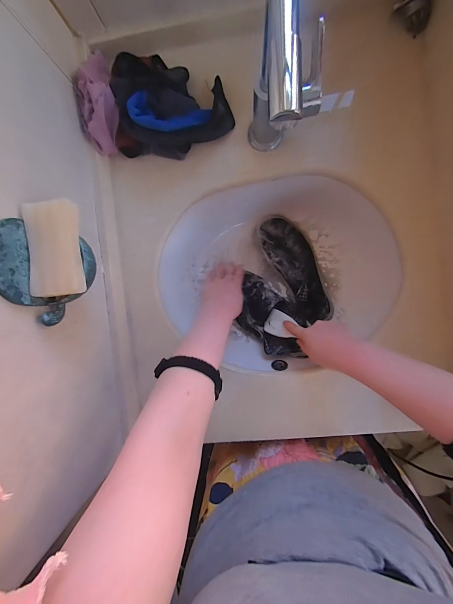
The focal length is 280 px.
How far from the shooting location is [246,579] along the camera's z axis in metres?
0.226

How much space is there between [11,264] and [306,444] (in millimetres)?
516

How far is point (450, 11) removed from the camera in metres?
0.387

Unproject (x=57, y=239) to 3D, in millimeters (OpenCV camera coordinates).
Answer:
(-180, -67, 300)

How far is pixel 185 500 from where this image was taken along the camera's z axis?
27.0 cm

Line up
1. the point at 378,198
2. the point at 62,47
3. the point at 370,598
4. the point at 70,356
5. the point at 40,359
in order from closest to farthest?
1. the point at 370,598
2. the point at 40,359
3. the point at 70,356
4. the point at 62,47
5. the point at 378,198

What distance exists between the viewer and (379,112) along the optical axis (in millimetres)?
509

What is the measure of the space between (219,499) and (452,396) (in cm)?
37.4

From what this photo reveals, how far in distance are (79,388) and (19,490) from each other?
0.398ft

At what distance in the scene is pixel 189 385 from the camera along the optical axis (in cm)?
32.8

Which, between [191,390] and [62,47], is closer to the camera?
[191,390]

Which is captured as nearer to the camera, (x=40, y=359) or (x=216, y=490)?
(x=40, y=359)

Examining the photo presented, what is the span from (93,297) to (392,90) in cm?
60.7

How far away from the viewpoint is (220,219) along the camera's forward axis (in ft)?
1.980

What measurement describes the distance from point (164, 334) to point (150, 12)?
1.669ft

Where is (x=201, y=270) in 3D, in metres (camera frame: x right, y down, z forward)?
(-0.057, -0.070, 0.628)

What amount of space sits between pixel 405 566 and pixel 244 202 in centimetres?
59.3

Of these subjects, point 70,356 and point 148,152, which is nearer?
point 70,356

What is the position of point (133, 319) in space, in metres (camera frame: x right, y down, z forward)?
(-0.167, 0.032, 0.506)

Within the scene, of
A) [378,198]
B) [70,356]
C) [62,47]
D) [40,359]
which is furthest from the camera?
[378,198]

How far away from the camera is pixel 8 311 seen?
0.278 meters

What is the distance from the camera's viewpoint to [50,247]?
11.81 inches

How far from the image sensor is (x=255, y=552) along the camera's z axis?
0.311m
